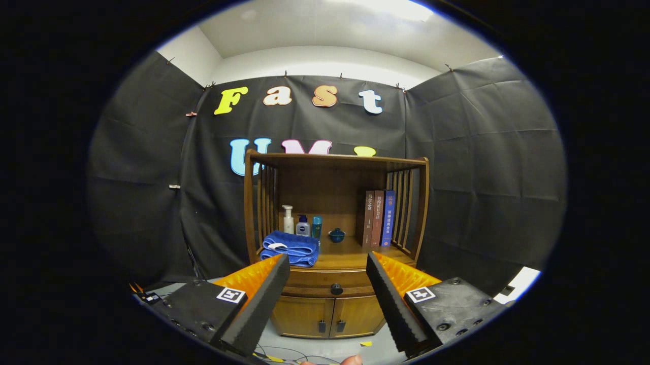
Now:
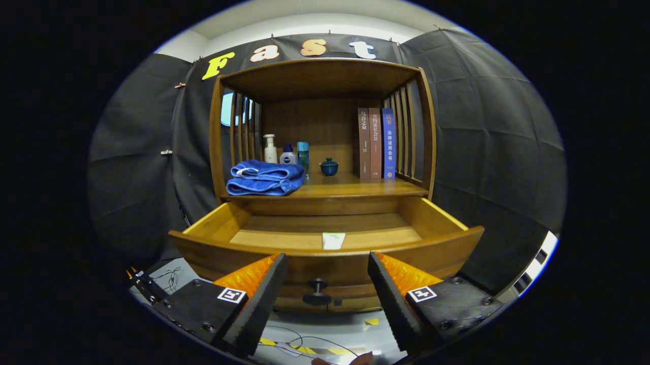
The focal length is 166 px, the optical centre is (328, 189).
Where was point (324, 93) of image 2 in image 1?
[337, 168]
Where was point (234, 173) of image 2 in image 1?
[266, 246]
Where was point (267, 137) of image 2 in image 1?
[286, 208]
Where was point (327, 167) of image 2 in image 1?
[336, 237]
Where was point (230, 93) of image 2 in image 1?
[243, 139]
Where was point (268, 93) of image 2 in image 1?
[286, 163]
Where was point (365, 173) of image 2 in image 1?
[367, 243]
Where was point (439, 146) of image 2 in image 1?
[430, 205]
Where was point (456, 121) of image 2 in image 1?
[448, 183]
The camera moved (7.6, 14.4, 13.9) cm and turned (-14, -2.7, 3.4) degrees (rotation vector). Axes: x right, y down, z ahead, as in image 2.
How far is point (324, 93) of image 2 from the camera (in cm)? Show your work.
Match in image 1: (337, 168)
Lens distortion: too large to triangulate
Depth by eye ≈ 53.7 cm
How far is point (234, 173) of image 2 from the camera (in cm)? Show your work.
Match in image 1: (266, 246)
Lens distortion: too large to triangulate
Depth by eye ≈ 37.9 cm
